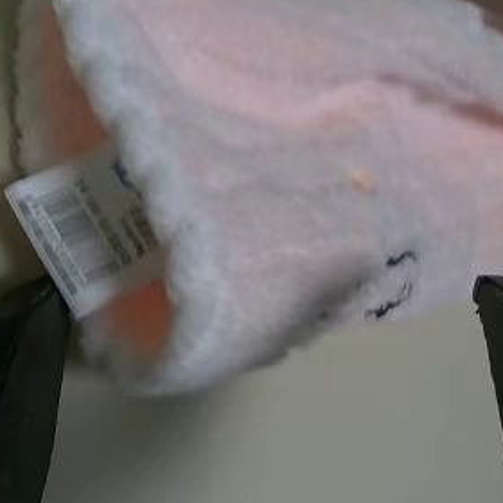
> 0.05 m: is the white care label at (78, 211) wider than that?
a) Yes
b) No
b
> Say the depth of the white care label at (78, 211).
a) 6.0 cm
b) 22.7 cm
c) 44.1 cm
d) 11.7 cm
d
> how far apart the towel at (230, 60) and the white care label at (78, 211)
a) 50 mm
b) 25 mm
a
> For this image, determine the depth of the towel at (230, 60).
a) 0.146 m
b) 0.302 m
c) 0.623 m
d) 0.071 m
a
